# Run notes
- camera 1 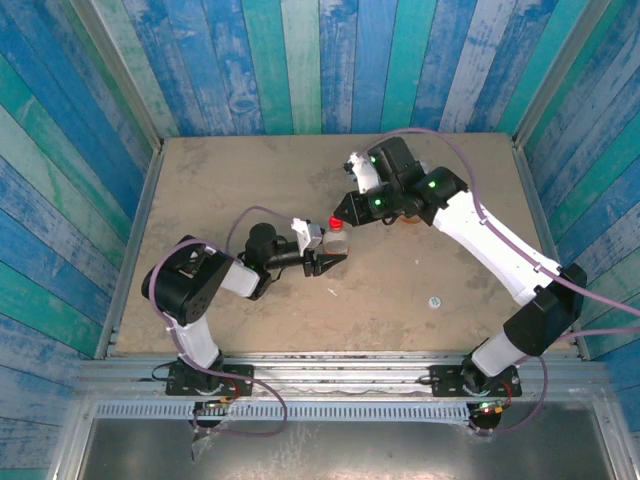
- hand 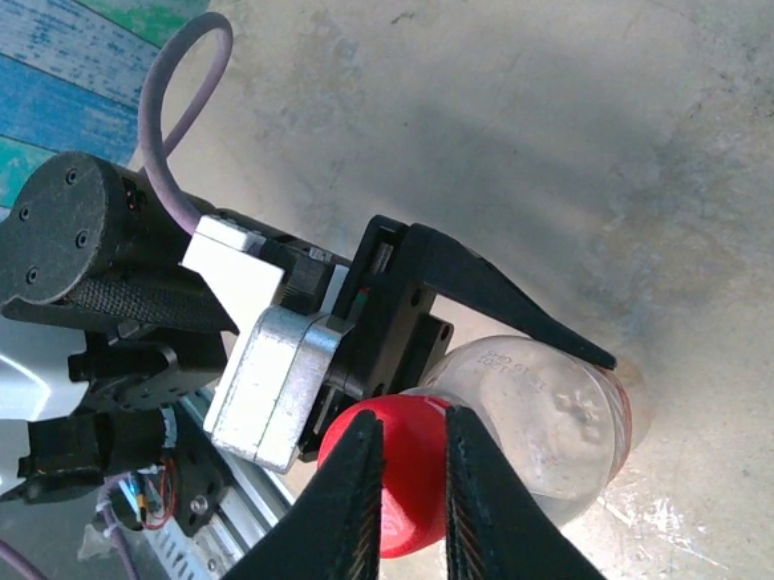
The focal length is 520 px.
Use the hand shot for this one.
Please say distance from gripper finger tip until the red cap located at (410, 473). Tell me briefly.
Roughly 0.4 inches.
